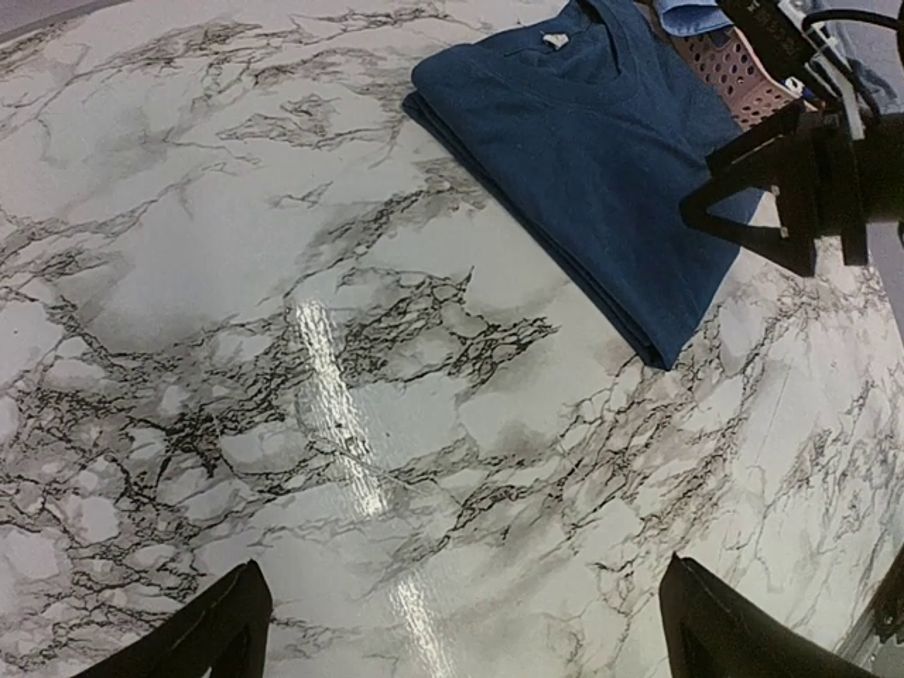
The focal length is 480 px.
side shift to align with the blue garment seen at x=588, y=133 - right: 8.3 cm
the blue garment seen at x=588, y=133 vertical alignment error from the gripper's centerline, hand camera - up: 9.7 cm
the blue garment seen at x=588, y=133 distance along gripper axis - 26.0 cm
